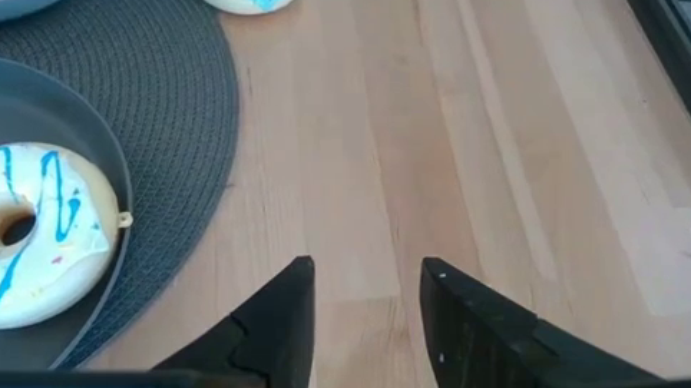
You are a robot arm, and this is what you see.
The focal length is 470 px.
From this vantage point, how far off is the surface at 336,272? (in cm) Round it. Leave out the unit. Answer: 24
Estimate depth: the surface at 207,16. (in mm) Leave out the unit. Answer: 304
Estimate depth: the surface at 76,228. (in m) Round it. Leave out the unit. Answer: 0.18
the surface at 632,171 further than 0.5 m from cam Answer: no
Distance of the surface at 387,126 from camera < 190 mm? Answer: no
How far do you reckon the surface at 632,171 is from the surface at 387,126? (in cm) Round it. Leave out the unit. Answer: 16
